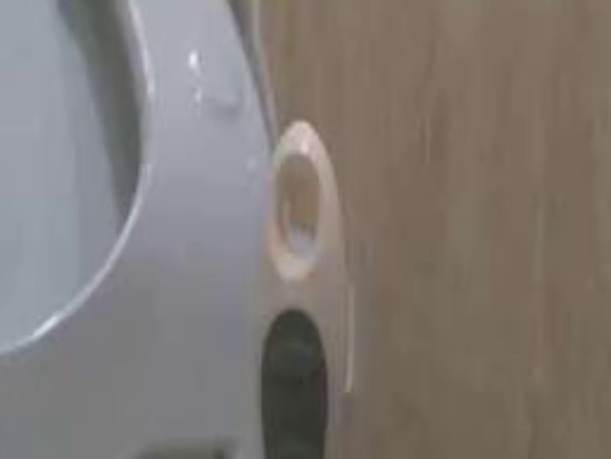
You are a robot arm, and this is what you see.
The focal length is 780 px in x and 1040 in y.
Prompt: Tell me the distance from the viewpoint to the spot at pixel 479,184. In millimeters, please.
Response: 744 mm

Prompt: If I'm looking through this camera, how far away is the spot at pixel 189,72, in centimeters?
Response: 45.5 cm

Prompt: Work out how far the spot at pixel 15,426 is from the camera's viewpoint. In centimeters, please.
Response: 35.2 cm

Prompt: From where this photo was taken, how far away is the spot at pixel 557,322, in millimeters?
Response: 671 mm

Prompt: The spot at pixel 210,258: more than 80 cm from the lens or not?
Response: no

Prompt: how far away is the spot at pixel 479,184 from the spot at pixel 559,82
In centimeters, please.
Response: 10.2 cm

